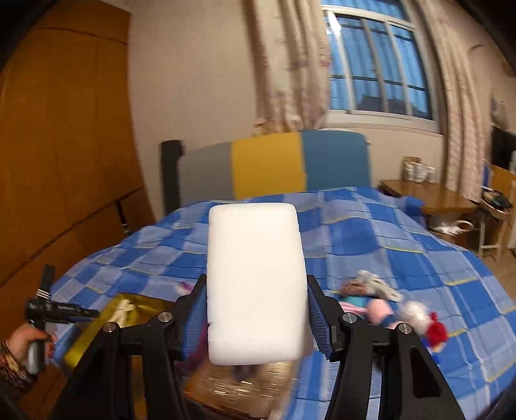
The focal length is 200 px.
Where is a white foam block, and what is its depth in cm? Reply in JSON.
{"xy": [257, 271], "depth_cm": 10.4}
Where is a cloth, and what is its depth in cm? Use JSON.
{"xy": [307, 64], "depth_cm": 84.2}
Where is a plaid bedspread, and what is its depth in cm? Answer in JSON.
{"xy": [352, 229], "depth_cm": 61.1}
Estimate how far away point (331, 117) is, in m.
1.148
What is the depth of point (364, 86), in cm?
101.6
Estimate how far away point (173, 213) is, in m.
1.000
